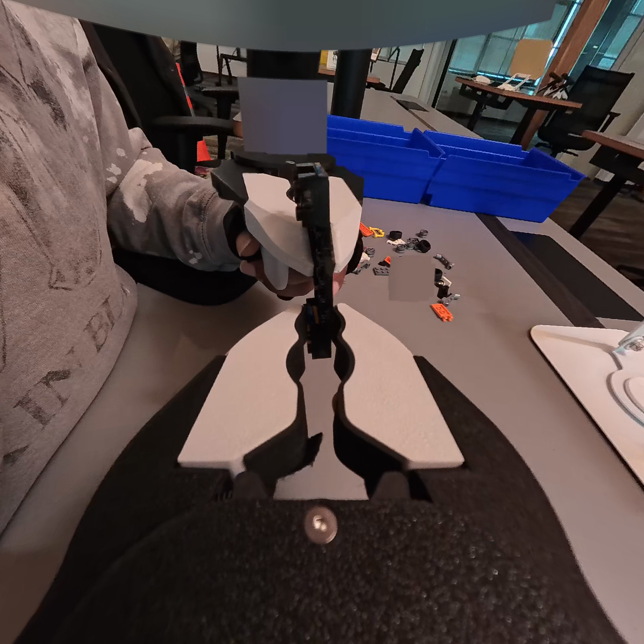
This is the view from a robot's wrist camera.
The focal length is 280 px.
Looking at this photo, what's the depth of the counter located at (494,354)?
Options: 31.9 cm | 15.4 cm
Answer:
31.9 cm
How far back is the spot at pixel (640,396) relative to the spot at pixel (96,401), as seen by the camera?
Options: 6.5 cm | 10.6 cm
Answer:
6.5 cm
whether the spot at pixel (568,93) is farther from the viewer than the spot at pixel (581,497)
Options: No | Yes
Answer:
Yes
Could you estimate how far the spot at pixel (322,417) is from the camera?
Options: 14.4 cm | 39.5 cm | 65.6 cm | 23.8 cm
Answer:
23.8 cm
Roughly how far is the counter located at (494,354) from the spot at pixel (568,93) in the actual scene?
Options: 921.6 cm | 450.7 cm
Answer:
450.7 cm
